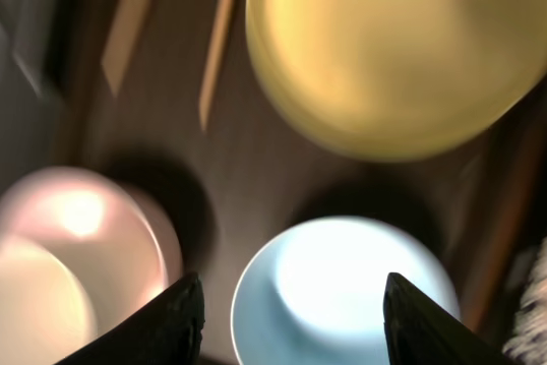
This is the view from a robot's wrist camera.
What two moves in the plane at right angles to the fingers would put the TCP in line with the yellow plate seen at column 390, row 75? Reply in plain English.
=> Needs 6.6 centimeters to the right and 4.4 centimeters up to point at the yellow plate.
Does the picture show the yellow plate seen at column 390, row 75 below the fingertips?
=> No.
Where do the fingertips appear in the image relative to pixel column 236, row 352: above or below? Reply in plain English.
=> In the image, the fingertips are above pixel column 236, row 352.
